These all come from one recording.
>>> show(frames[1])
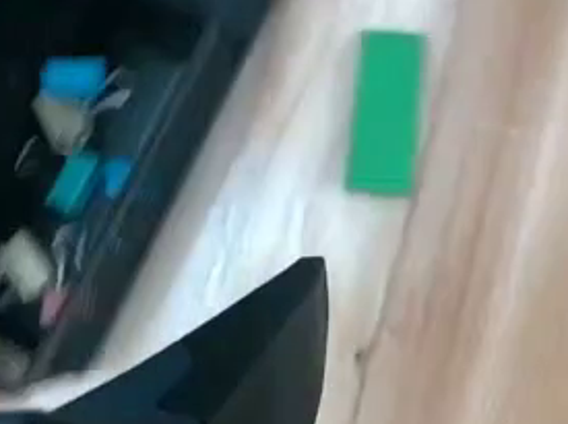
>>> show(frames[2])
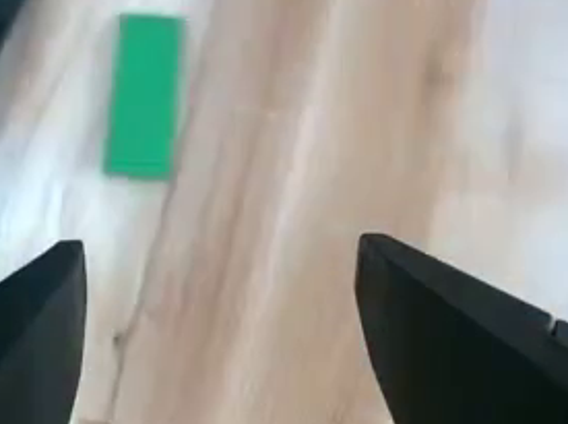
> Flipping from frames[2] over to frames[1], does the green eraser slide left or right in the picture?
Right
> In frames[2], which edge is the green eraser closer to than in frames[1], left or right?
Left
